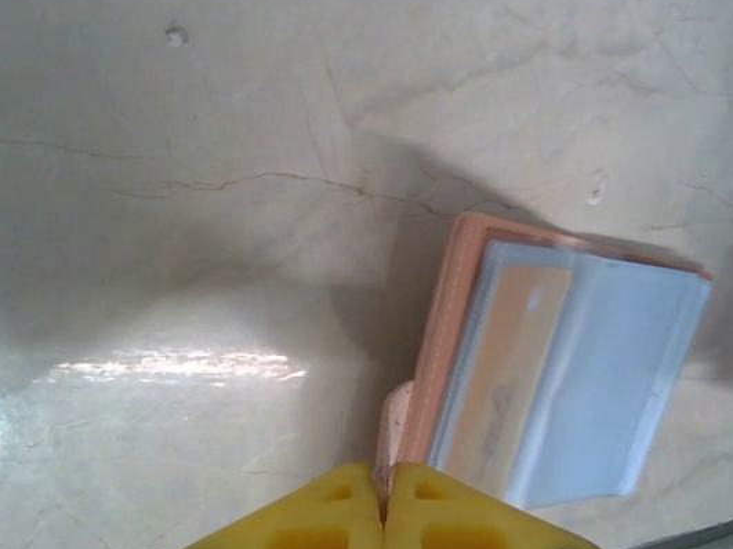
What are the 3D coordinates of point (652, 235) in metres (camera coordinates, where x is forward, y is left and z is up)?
(0.201, -0.107, 0.015)

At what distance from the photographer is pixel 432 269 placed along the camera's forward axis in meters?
0.158

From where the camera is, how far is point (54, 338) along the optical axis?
117 mm

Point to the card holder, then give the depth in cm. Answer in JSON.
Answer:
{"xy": [552, 373], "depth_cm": 18.3}

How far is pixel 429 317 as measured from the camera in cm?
16.1

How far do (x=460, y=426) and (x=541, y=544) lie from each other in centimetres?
10.9

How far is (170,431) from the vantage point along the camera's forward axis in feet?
0.443

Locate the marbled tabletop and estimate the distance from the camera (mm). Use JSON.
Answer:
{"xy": [152, 235], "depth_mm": 121}

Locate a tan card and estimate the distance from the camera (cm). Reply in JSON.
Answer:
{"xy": [504, 359], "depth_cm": 17.1}

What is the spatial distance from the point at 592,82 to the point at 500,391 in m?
0.101

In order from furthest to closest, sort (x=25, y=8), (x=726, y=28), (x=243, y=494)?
1. (x=726, y=28)
2. (x=243, y=494)
3. (x=25, y=8)

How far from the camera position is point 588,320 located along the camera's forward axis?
0.184 m

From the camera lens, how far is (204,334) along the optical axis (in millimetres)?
132

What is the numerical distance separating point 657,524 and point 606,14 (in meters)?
0.246

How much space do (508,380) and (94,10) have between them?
0.482ft

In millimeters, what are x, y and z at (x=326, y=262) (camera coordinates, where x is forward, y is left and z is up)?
(142, 10, 3)

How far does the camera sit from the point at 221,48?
11.7 cm

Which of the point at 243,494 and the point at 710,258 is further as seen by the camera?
the point at 710,258

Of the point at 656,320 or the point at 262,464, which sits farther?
the point at 656,320

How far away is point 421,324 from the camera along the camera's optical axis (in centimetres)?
16.2
